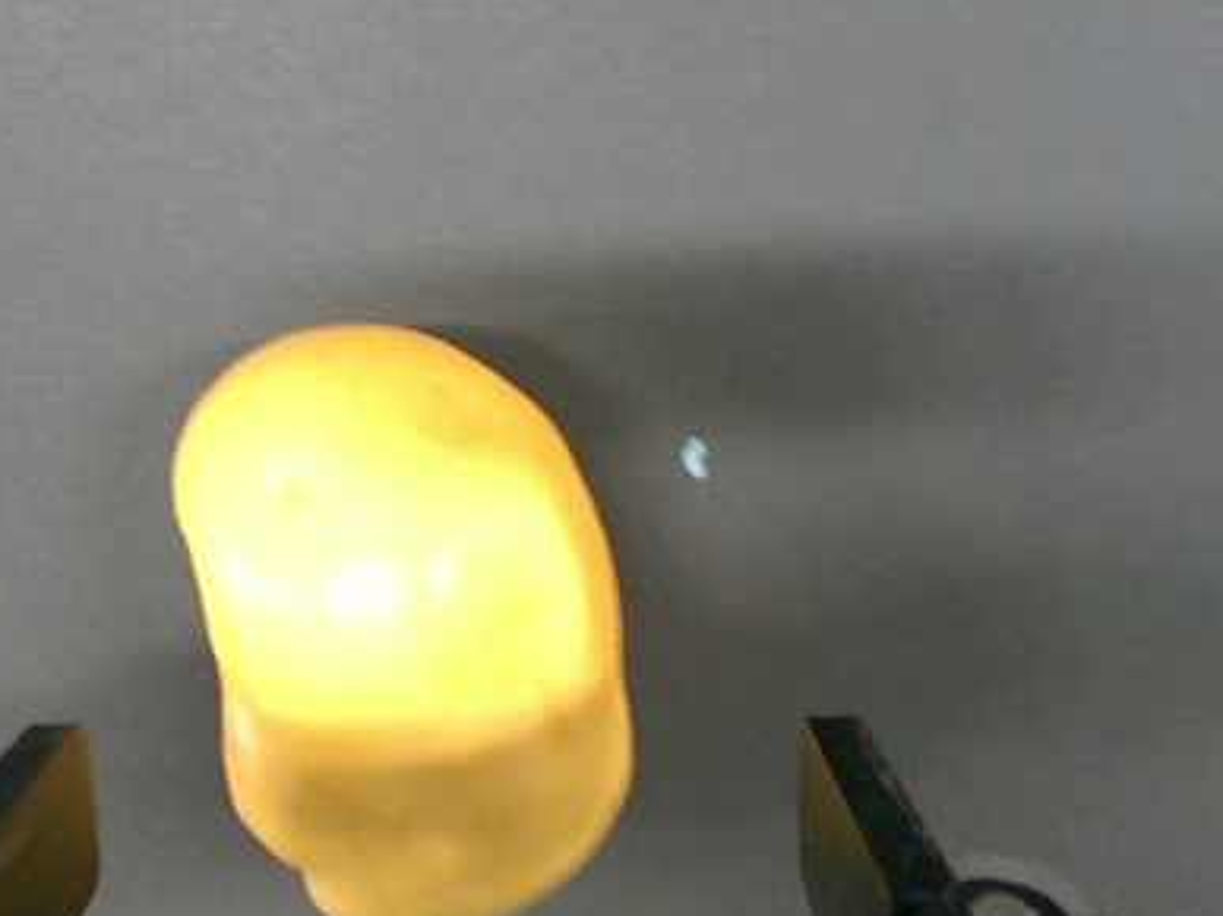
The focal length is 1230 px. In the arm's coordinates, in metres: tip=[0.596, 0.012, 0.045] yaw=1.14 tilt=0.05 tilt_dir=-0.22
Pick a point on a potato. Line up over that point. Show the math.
Potato: at (406, 630)
Going straight down, the gripper lands at: (451, 801)
Gap right in the image ≈ -0.005 m
Gap up in the image ≈ 0.026 m
Image right, in the arm's axes = (cos(yaw), sin(yaw)) = (cos(1.14), sin(1.14)) = (0.418, 0.909)
Image up, in the arm's axes = (-sin(yaw), cos(yaw)) = (-0.909, 0.418)
Move = gap right × image right + gap up × image up = -0.005 × (0.418, 0.909) + 0.026 × (-0.909, 0.418) = (-0.026, 0.006) m
New position = tip + move = (0.596, 0.012) + (-0.026, 0.006) = (0.570, 0.018) m
Distance to move = √((-0.026)² + 0.006²) = 0.027 m
Lined up to begin with (within 0.02 m)? 0.027 ≥ 0.02, so no
